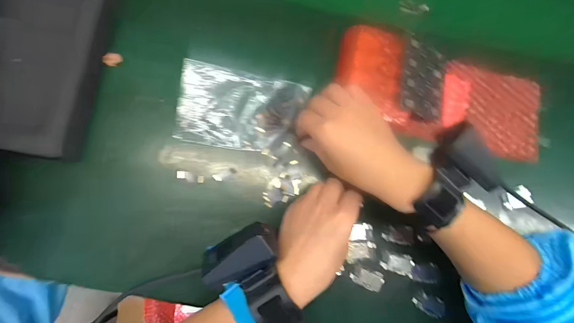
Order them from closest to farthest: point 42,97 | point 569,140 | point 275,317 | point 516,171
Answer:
point 275,317 → point 42,97 → point 516,171 → point 569,140

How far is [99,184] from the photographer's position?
31.3 cm

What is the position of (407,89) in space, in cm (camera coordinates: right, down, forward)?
(14.4, -8.6, 33.0)

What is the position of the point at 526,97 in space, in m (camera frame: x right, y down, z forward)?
(0.316, -0.084, 0.364)

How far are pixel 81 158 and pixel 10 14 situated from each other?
18.5cm

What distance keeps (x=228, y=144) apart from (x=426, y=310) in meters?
0.307

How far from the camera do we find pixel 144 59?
39.9 cm

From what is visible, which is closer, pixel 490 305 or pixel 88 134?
pixel 490 305

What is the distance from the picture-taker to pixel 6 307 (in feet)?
1.296

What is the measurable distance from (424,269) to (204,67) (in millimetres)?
362

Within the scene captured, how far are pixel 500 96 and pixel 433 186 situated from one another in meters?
0.225

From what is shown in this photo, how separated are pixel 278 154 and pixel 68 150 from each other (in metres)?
0.231

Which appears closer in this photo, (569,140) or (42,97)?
(42,97)

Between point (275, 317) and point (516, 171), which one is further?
point (516, 171)

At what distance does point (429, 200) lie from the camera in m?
0.239

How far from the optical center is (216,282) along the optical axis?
0.798 feet

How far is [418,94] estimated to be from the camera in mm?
336

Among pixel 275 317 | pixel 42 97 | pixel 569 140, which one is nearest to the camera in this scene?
pixel 275 317

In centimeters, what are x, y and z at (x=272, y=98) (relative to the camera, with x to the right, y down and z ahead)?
(-1.8, -7.7, 33.8)

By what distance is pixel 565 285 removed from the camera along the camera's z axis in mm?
221

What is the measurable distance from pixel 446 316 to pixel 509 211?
156 mm

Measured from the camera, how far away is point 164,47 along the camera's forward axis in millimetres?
413

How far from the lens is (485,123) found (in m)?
0.357
